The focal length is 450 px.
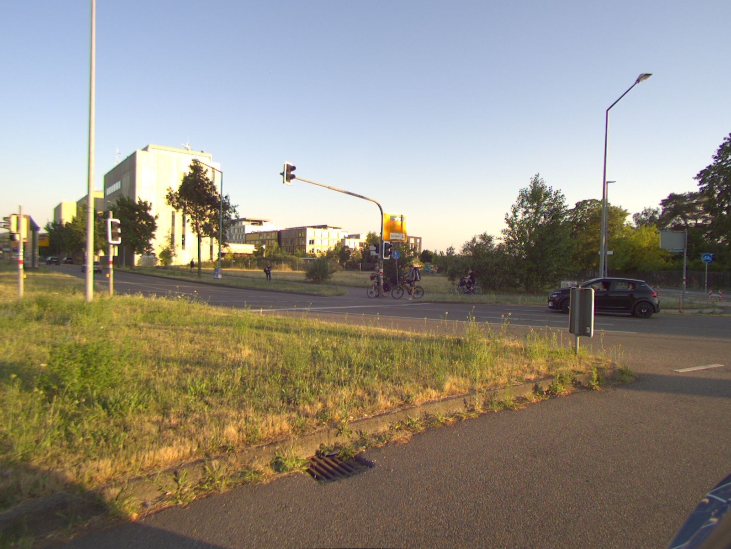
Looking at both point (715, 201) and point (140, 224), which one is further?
point (140, 224)

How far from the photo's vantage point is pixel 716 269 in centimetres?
5300

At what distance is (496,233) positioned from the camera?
103 feet

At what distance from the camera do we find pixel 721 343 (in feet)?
33.4

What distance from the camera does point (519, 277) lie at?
31.9 m

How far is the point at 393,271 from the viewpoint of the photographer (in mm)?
33196

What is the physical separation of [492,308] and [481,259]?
11543mm

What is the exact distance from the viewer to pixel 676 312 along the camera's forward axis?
19246 millimetres

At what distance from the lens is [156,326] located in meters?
8.89

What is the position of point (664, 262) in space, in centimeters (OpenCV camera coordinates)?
(4234, -160, 6513)

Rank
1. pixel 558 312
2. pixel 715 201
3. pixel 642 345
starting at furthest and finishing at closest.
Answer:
pixel 715 201 > pixel 558 312 > pixel 642 345

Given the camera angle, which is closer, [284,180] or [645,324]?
[645,324]

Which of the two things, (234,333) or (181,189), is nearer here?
(234,333)

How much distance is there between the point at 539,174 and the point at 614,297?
49.0ft

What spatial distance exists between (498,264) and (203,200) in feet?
89.3

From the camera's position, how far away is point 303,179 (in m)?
21.4

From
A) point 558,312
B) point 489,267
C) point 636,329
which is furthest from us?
point 489,267

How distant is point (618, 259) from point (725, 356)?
223 feet

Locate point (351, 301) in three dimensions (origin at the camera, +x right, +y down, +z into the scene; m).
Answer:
(-0.68, 1.24, 22.03)

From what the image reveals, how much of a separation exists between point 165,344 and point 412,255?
27.2 meters

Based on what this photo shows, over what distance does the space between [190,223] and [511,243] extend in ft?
90.6

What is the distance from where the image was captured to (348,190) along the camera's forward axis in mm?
23814

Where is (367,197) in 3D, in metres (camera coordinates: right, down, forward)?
(0.10, -4.03, 24.65)
